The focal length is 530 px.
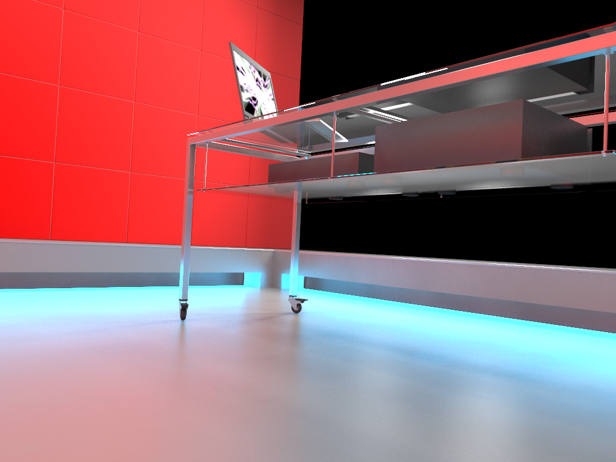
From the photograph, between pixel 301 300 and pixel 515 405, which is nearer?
pixel 515 405

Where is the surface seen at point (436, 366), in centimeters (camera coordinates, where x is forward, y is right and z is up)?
(138, 33, -35)

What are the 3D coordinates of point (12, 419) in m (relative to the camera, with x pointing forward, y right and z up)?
(0.85, -0.47, -0.30)

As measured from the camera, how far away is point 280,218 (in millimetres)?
4626

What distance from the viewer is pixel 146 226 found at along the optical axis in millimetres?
3836

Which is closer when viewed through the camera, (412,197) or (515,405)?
(515,405)

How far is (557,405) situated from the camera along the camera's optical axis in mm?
1072

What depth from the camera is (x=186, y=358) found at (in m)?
1.34

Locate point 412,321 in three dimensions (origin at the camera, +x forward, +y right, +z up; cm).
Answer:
(222, 44, -38)

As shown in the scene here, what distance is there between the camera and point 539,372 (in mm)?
1374

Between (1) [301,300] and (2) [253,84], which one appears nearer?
(2) [253,84]

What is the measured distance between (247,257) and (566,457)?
2767 millimetres

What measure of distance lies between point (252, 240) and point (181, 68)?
4.77ft

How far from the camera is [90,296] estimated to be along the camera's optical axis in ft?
8.39

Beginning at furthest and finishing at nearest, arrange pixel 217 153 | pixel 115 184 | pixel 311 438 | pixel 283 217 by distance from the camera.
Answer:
1. pixel 283 217
2. pixel 217 153
3. pixel 115 184
4. pixel 311 438

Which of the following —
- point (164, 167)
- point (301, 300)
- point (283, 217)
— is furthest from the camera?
point (283, 217)

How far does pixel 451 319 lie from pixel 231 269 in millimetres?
1524

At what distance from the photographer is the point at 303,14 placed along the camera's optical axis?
4.76 metres

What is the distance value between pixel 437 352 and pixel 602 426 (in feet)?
2.10

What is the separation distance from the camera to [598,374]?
1378 mm

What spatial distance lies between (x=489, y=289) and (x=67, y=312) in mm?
1753

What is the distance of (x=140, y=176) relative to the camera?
3.80 metres

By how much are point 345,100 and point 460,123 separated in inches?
11.4
